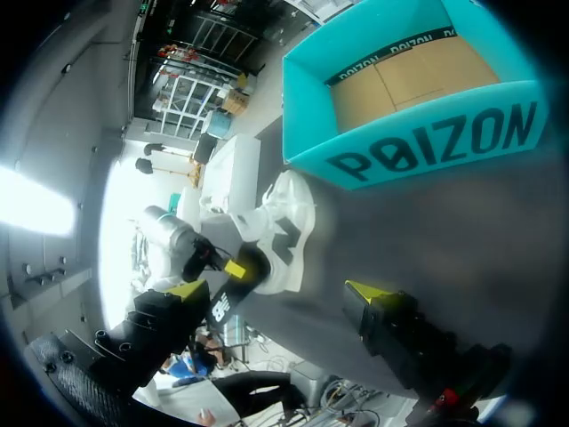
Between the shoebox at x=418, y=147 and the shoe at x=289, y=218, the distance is 11.0 in.
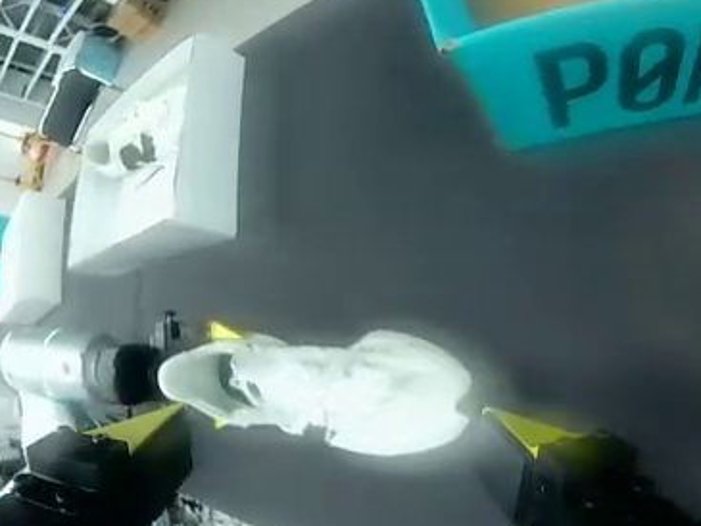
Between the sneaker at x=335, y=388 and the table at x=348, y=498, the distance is 6.7 in.
